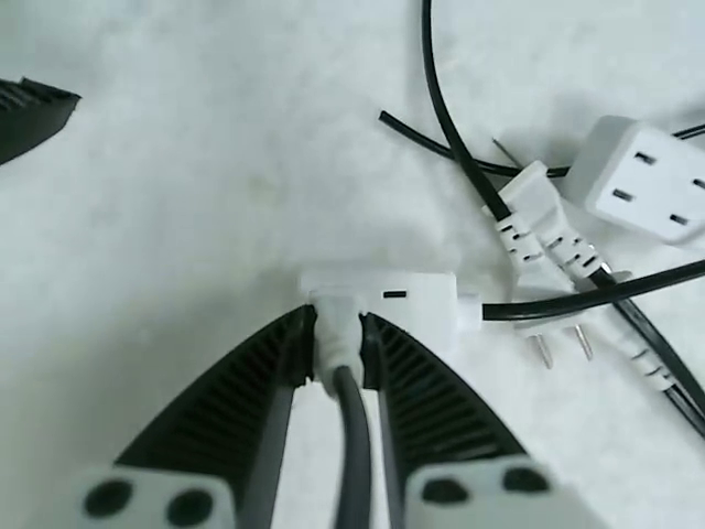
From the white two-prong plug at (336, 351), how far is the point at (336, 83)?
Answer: ~9.8 centimetres
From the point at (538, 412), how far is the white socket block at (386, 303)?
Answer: ~6.6 centimetres
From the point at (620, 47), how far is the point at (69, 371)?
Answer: ~21.7 centimetres
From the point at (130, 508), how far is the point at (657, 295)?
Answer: ~16.7 centimetres
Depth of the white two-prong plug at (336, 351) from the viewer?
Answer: ~12.1 centimetres
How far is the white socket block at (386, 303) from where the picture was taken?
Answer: ~14.4 centimetres
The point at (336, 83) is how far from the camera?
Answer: ~17.2 centimetres
